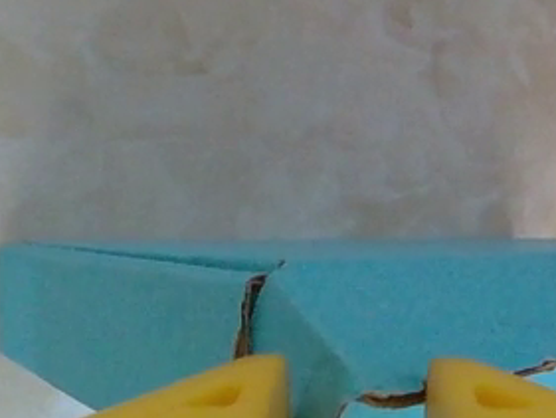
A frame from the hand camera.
Looking through the camera, point (x=531, y=111) is about 0.32 m away.
Between point (x=171, y=310) and point (x=333, y=321), the distance is 0.04 m.
Out of point (x=171, y=310) and point (x=111, y=125), closest to the camera is point (x=171, y=310).
The camera sees point (x=22, y=417) at a depth of 0.22 m.
A string stretched from point (x=111, y=125) to point (x=363, y=278) would measure 0.12 m.
From the viewpoint of this photo, point (x=499, y=72) is 0.31 m away.
